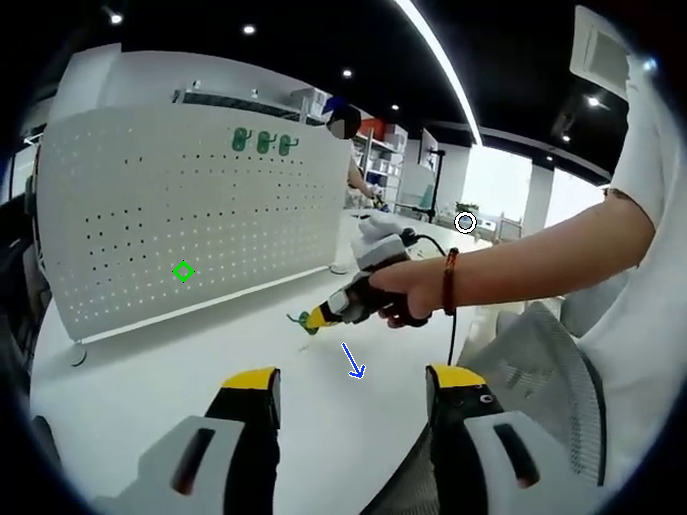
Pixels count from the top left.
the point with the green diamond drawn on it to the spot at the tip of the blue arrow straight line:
0.347 meters
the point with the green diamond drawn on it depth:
0.327 meters
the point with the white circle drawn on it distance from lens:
3.050 meters
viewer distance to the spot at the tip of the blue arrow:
0.301 meters
